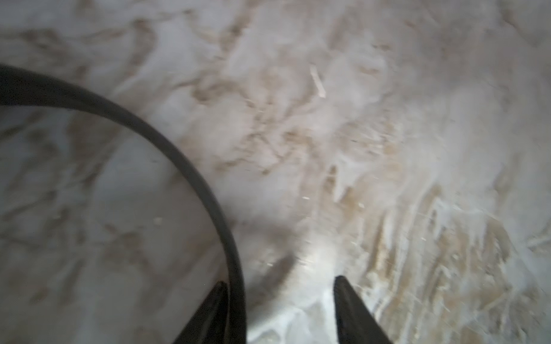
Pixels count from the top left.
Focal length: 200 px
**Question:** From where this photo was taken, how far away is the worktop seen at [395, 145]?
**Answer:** 14.0 centimetres

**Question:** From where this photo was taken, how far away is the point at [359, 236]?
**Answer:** 12.6 centimetres

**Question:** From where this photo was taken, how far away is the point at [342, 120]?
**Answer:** 12.5 centimetres

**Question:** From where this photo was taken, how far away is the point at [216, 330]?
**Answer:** 7.9 centimetres

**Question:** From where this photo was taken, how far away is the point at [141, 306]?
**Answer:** 8.6 centimetres

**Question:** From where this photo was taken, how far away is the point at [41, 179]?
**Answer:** 7.7 centimetres

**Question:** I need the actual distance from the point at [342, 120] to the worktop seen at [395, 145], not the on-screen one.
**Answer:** 4.5 centimetres

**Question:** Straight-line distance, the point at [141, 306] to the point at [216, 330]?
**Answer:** 3.6 centimetres

